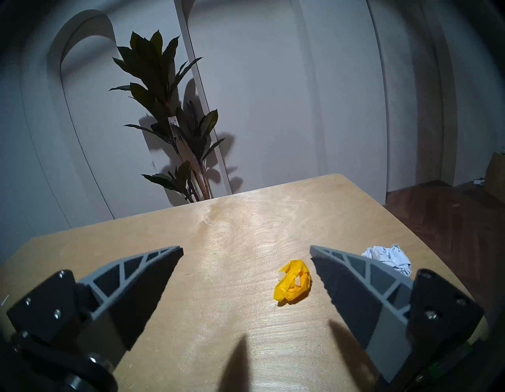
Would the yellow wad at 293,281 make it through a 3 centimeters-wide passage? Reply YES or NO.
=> NO.
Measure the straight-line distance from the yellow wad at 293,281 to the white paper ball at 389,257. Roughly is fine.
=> 11 centimeters.
